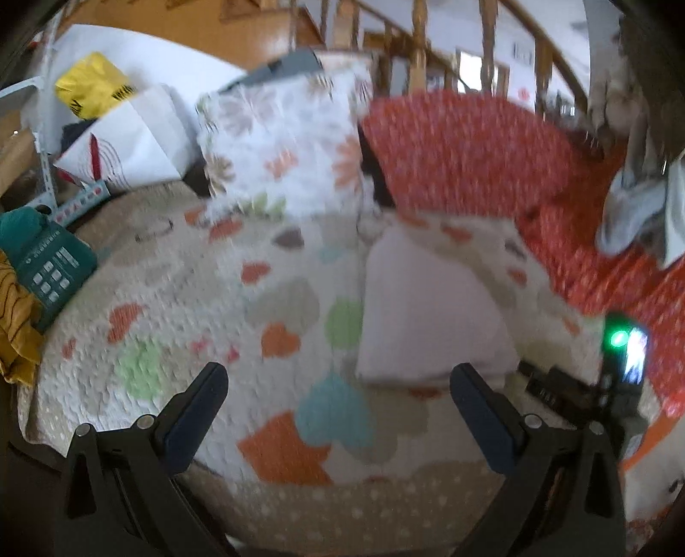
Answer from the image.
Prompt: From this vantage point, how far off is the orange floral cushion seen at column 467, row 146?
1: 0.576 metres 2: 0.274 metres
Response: 1

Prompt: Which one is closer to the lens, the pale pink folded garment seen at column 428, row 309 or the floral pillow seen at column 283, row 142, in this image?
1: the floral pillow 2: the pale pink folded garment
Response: 2

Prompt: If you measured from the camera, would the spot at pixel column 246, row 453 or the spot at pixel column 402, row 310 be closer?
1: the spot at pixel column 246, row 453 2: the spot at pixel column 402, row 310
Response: 1

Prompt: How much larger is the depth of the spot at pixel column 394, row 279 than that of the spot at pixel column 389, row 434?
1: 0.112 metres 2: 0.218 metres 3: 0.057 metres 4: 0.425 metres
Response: 1

